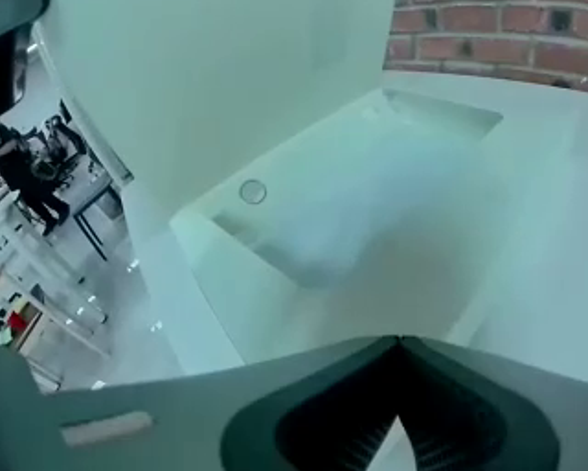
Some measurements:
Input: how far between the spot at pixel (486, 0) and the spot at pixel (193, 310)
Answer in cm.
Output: around 59.2 centimetres
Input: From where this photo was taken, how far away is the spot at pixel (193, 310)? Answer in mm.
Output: around 256 millimetres
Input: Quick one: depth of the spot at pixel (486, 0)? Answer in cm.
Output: around 28.4 centimetres
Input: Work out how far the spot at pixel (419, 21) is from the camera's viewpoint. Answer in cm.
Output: around 40.8 centimetres
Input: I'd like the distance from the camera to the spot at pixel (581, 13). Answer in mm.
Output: around 174 millimetres
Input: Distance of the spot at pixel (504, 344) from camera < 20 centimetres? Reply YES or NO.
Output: YES
